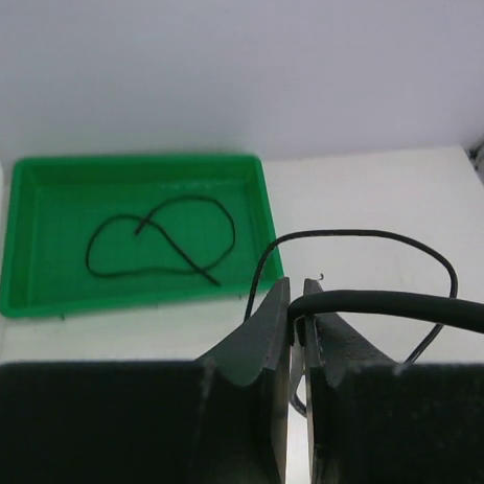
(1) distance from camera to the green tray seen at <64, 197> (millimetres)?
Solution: 652
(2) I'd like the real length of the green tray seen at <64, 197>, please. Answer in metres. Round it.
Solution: 0.37
